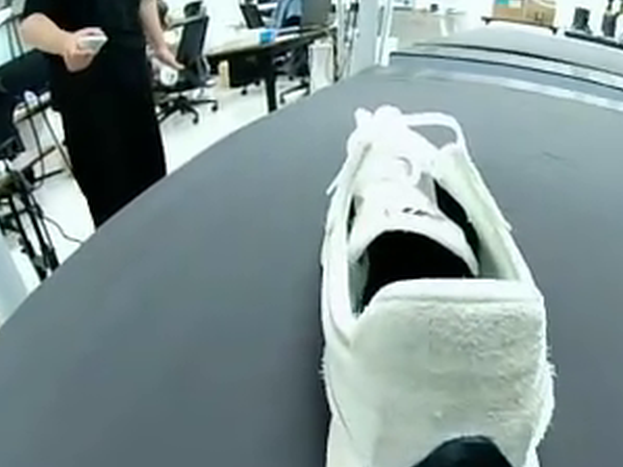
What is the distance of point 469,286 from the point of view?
0.092 meters

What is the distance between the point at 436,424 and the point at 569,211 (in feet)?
1.050

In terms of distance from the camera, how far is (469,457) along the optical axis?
0.316ft

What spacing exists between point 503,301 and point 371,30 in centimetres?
217.6

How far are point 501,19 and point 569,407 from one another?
4.362 meters

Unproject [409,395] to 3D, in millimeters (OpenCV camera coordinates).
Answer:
(23, 39, 99)

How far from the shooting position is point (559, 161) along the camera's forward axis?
44.0 centimetres

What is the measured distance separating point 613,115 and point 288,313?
689 mm

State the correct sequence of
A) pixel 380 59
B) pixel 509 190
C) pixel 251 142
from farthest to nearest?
pixel 380 59
pixel 251 142
pixel 509 190

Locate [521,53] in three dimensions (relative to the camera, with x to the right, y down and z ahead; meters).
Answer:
(0.612, -0.622, 1.228)

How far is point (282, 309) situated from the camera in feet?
0.909

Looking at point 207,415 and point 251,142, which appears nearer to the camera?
point 207,415

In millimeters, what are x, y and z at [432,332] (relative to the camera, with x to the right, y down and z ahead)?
(27, 22, 93)

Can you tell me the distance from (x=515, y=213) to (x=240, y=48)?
1.803 metres

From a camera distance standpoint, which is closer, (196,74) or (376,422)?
(376,422)

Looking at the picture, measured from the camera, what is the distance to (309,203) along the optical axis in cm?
39.7

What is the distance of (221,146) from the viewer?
0.580 m

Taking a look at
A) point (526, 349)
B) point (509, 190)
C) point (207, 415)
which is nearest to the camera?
point (526, 349)

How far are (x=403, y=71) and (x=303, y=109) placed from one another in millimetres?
333

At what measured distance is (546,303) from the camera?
0.245 m

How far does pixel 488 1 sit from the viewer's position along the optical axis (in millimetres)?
3595

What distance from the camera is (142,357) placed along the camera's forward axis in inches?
10.31

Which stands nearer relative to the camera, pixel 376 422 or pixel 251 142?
pixel 376 422
